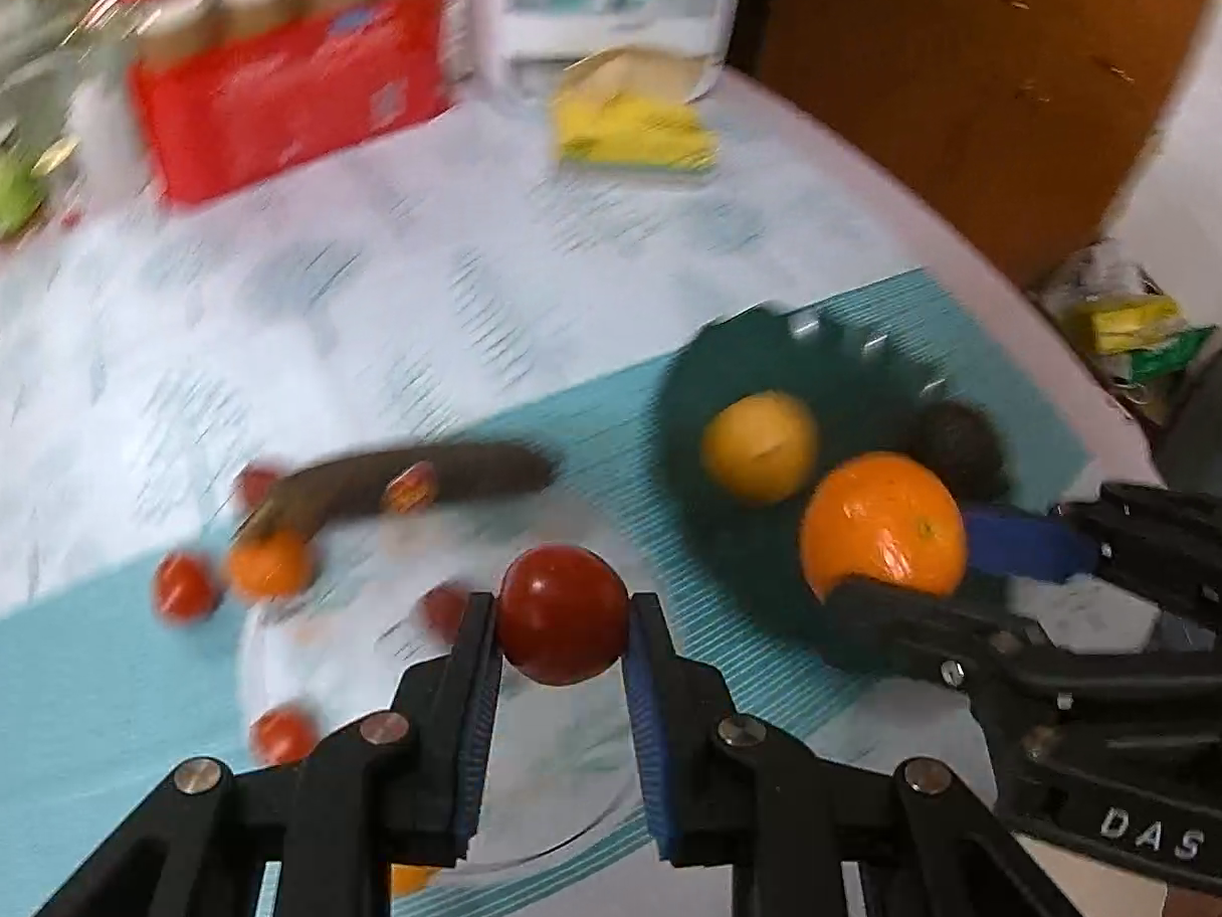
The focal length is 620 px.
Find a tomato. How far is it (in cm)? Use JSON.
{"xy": [563, 603], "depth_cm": 11.1}
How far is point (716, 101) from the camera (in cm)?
61.7
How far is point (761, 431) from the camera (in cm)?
29.1
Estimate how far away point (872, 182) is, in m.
0.553
